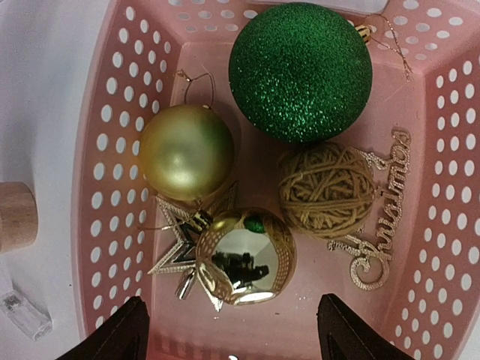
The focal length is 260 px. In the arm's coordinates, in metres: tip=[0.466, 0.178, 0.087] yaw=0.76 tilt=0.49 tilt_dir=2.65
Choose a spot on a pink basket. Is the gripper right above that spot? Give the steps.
Pink basket: at (424, 310)
Where the gripper would land: (242, 285)
Error right in the picture ≈ 0.115 m
Error up in the picture ≈ -0.033 m
Picture right, in the arm's axes = (cos(yaw), sin(yaw)) = (cos(0.76), sin(0.76)) = (0.725, 0.689)
Picture up, in the arm's axes = (-sin(yaw), cos(yaw)) = (-0.689, 0.725)
Move = error right * picture right + error up * picture up = 0.115 * (0.725, 0.689) + (-0.033) * (-0.689, 0.725) = (0.106, 0.055) m
Target = tip + move = (0.466, 0.178) + (0.106, 0.055) = (0.572, 0.233) m
Distance to move = sqrt(0.106^2 + 0.055^2) = 0.119 m
Lined up (within 0.02 m)? 0.119 >= 0.02, so no
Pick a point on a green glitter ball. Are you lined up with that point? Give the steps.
Green glitter ball: at (301, 65)
Where the gripper would land: (242, 285)
Error right in the picture ≈ 0.029 m
Error up in the picture ≈ 0.099 m
Picture right, in the arm's axes = (cos(yaw), sin(yaw)) = (cos(0.76), sin(0.76)) = (0.725, 0.689)
Picture up, in the arm's axes = (-sin(yaw), cos(yaw)) = (-0.689, 0.725)
Move = error right * picture right + error up * picture up = 0.029 * (0.725, 0.689) + 0.099 * (-0.689, 0.725) = (-0.047, 0.092) m
Target = tip + move = (0.466, 0.178) + (-0.047, 0.092) = (0.419, 0.270) m
Distance to move = sqrt((-0.047)^2 + 0.092^2) = 0.103 m
Lined up (within 0.02 m)? 0.103 >= 0.02, so no
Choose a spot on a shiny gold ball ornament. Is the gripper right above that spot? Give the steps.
Shiny gold ball ornament: at (185, 157)
Where the gripper would land: (242, 285)
Error right in the picture ≈ -0.031 m
Error up in the picture ≈ 0.065 m
Picture right, in the arm's axes = (cos(yaw), sin(yaw)) = (cos(0.76), sin(0.76)) = (0.725, 0.689)
Picture up, in the arm's axes = (-sin(yaw), cos(yaw)) = (-0.689, 0.725)
Move = error right * picture right + error up * picture up = -0.031 * (0.725, 0.689) + 0.065 * (-0.689, 0.725) = (-0.067, 0.026) m
Target = tip + move = (0.466, 0.178) + (-0.067, 0.026) = (0.399, 0.204) m
Distance to move = sqrt((-0.067)^2 + 0.026^2) = 0.072 m
Lined up (within 0.02 m)? 0.072 >= 0.02, so no
